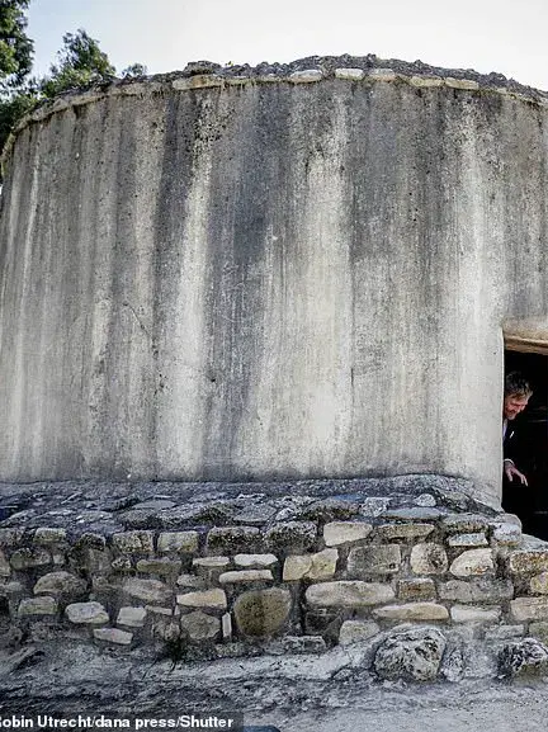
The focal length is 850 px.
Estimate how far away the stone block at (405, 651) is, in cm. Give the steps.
Opposite edges: (374, 653), (444, 653)
Physical span ≈ 32.0 cm
Span in pixels = 444 - 374 = 70 px
Distance from the camera = focal length · physical span / span in pixels = 850 · 32.0 / 70 = 388.6 cm
